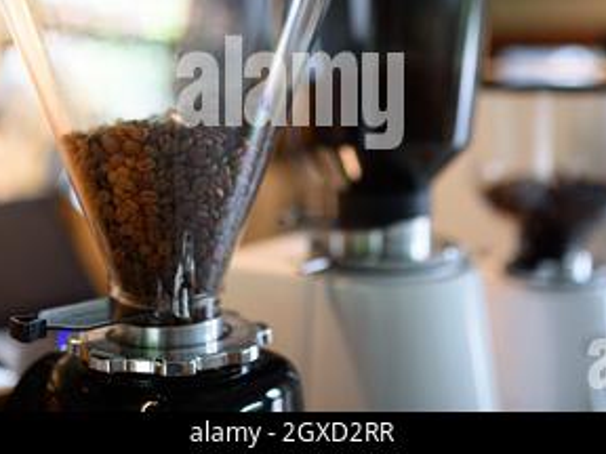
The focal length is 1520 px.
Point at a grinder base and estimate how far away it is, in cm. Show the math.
Pixel: (156, 389)
Edges: (13, 391), (299, 387)
Span in the image = √((299 - 13)² + (391 - 387)²) = 286 px
True span ≈ 16.2 cm
Distance from the camera = focal length × true span / span in the image = 1520 × 16.2 / 286 = 86.1 cm
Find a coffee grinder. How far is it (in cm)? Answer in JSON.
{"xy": [160, 116], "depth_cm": 87.0}
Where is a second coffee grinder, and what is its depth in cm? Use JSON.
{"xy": [381, 228], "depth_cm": 109.7}
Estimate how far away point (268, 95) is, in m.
0.909
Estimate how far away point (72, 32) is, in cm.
87.3
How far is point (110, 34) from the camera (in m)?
0.872
